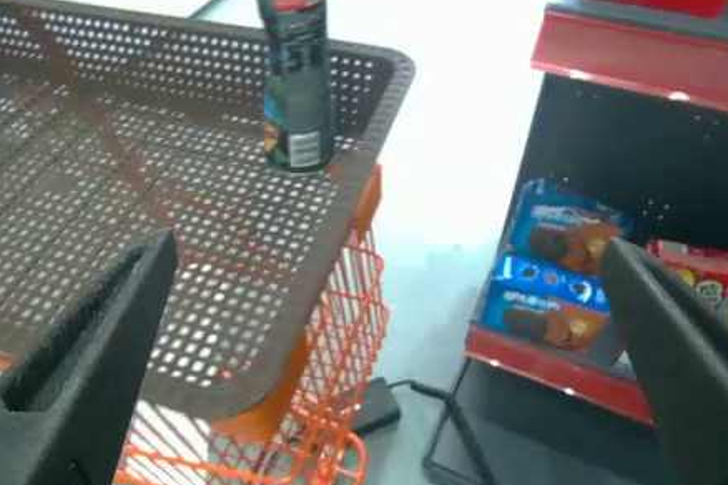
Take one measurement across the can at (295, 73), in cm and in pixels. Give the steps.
Real size ≈ 5.2 cm
Edges: (267, 76), (332, 71)
Apparent size = √((332 − 267)² + (76 − 71)²) = 65 px
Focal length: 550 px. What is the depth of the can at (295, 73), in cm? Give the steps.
Distance from the camera = focal length × real size ÷ apparent size = 550 × 5.2 ÷ 65 = 44.0 cm
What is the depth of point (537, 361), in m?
0.773
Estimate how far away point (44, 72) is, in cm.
59.4
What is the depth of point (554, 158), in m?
0.758
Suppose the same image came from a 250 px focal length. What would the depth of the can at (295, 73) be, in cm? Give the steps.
Distance from the camera = focal length × real size ÷ apparent size = 250 × 5.2 ÷ 65 = 20.0 cm
